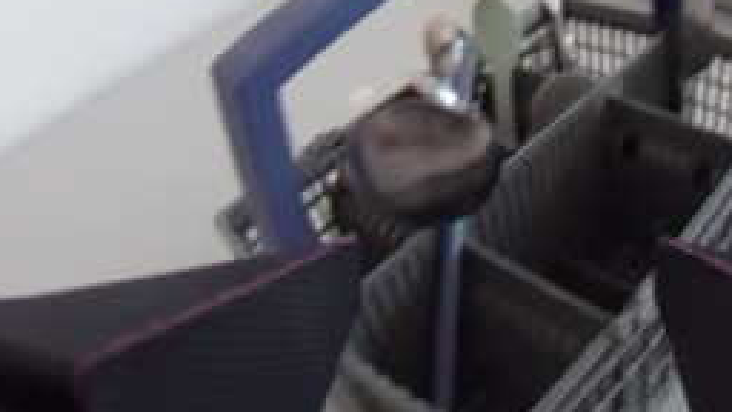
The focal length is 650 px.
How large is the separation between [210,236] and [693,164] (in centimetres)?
31.2

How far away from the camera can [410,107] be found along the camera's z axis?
0.17m

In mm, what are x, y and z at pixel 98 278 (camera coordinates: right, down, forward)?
(-189, 57, 430)

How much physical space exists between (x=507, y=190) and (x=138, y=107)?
46.6 centimetres

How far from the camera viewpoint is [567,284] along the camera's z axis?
0.28m

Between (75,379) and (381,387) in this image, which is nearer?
(75,379)

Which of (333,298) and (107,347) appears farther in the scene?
(333,298)

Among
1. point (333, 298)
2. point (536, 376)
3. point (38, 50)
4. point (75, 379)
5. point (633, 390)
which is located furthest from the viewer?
point (38, 50)

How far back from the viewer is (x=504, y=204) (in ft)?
0.79

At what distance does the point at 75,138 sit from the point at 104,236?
173mm

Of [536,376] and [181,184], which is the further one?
[181,184]

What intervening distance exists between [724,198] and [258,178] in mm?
157

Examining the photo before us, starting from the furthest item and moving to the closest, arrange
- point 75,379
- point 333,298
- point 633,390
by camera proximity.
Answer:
point 633,390 > point 333,298 > point 75,379

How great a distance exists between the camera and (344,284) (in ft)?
0.34

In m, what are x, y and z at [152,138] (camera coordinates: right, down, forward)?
(-0.190, -0.052, 0.552)

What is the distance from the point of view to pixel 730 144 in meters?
0.23

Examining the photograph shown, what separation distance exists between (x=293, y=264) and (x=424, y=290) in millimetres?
146

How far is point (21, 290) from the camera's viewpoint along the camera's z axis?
0.44 metres

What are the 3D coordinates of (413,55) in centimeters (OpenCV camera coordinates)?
(4.0, -13.1, 55.5)

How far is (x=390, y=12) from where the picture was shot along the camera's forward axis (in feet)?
2.06

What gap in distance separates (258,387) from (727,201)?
7.50 inches

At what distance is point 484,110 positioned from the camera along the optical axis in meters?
0.31

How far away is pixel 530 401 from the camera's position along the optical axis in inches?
9.67
